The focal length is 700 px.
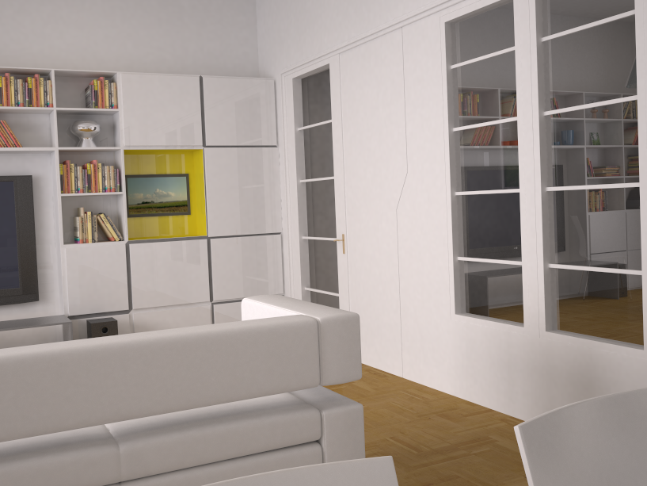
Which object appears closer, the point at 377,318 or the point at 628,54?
the point at 628,54

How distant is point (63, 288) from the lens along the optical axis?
229 inches

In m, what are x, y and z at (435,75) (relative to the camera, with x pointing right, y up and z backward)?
(0.72, 1.07, -4.52)

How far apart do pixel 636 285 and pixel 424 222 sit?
5.28 ft

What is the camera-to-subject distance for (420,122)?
15.4 feet

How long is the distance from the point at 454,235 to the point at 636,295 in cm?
132

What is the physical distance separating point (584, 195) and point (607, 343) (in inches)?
29.3

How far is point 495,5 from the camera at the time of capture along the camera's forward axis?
13.3 feet

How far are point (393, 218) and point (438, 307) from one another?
76 centimetres

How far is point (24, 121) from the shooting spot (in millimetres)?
5875

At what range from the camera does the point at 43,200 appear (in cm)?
597

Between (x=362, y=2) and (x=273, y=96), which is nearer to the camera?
(x=362, y=2)

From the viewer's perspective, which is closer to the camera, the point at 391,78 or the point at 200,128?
the point at 391,78

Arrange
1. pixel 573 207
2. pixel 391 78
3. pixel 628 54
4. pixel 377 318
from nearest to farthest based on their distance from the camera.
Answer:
pixel 628 54 → pixel 573 207 → pixel 391 78 → pixel 377 318

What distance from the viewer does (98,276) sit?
5.93 meters

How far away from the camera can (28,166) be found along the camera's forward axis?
591 centimetres

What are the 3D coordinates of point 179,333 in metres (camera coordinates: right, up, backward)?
(-0.49, -0.31, -2.39)

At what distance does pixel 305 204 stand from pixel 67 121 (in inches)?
87.4

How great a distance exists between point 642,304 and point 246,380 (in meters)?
1.98

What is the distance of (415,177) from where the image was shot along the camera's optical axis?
15.7 ft

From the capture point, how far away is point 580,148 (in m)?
3.61

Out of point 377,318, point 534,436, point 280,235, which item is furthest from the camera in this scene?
point 280,235

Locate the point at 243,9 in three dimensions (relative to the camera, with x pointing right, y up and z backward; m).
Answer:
(-0.79, 2.31, -6.88)
